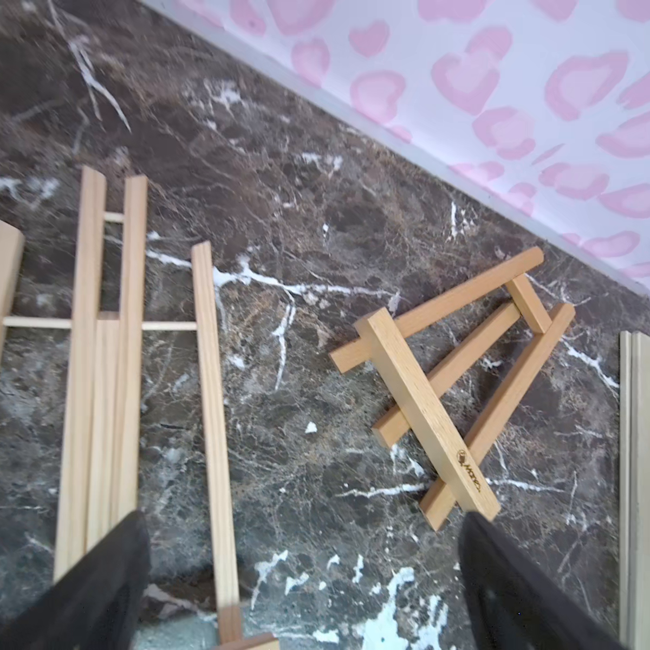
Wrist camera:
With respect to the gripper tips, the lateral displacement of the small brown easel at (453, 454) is five inches to the right.
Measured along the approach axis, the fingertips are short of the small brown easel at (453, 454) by six inches.
